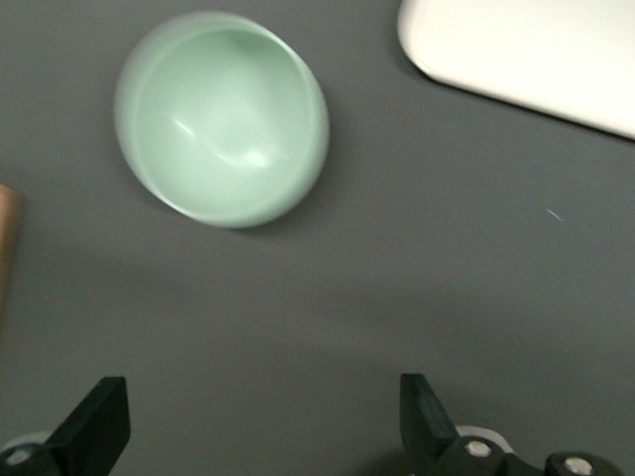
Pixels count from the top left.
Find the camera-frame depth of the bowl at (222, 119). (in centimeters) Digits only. 35.9
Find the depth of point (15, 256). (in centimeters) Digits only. 38.7
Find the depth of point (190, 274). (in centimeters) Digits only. 38.9
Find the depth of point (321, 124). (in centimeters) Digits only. 31.3
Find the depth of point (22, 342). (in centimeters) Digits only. 40.2
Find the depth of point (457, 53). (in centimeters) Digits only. 34.3
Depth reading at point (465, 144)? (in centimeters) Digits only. 36.5
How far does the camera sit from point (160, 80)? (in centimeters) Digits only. 32.5
